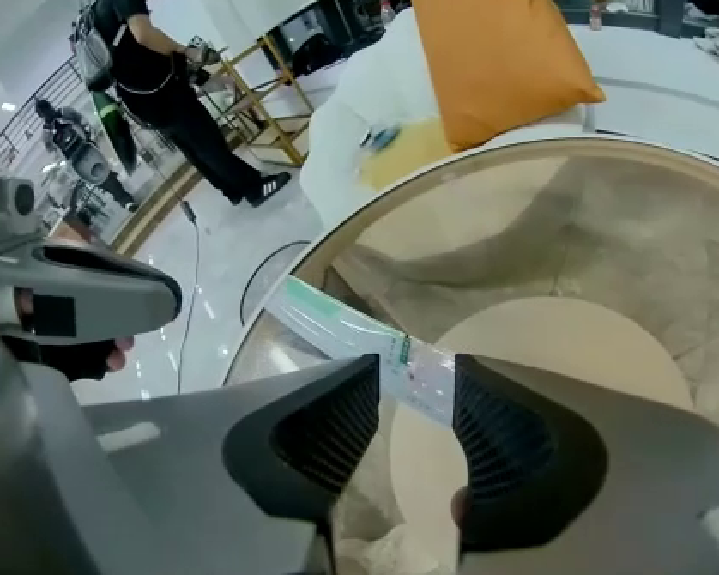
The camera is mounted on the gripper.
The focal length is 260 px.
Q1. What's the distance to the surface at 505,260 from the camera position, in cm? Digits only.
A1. 31.4

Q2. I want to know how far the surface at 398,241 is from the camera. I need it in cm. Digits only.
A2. 30.0

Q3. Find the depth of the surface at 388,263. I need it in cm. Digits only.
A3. 31.4

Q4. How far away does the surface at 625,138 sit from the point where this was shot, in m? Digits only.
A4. 0.146

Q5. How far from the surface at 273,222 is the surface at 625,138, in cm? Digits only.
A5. 130.9

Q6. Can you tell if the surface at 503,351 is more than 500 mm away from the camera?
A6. No.

